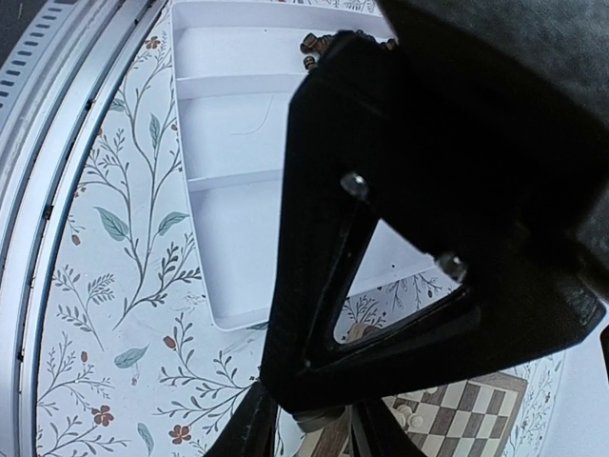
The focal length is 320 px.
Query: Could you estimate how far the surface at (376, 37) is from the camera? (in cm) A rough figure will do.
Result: approx. 33cm
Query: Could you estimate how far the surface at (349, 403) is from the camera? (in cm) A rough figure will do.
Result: approx. 7cm
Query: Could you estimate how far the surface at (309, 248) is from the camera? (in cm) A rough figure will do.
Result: approx. 7cm
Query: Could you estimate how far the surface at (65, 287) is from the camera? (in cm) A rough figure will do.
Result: approx. 19cm
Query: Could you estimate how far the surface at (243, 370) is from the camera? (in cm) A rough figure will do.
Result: approx. 23cm
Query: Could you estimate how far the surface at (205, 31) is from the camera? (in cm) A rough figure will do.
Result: approx. 25cm
